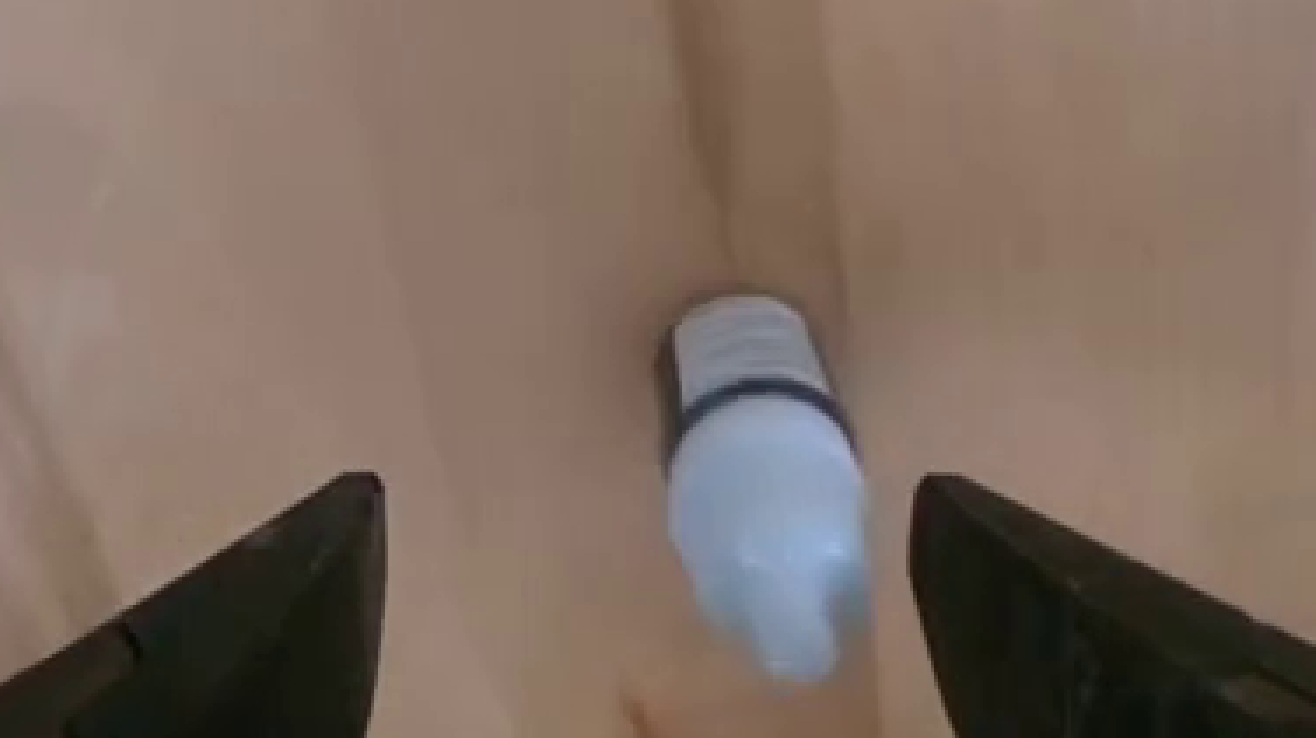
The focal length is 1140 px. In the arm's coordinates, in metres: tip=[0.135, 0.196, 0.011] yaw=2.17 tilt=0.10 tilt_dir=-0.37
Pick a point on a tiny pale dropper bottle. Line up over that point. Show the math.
Tiny pale dropper bottle: at (757, 470)
Where the gripper would land: (674, 534)
Gap right in the picture ≈ 0.006 m
Gap up in the picture ≈ 0.012 m
Picture right, in the arm's axes = (cos(yaw), sin(yaw)) = (cos(2.17), sin(2.17)) = (-0.564, 0.826)
Picture up, in the arm's axes = (-sin(yaw), cos(yaw)) = (-0.826, -0.564)
Move = gap right × picture right + gap up × picture up = 0.006 × (-0.564, 0.826) + 0.012 × (-0.826, -0.564) = (-0.013, -0.002) m
New position = tip + move = (0.135, 0.196) + (-0.013, -0.002) = (0.122, 0.194) m
Distance to move = √((-0.013)² + (-0.002)²) = 0.013 m
Already lined up (within 0.02 m)? 0.013 < 0.02, so yes
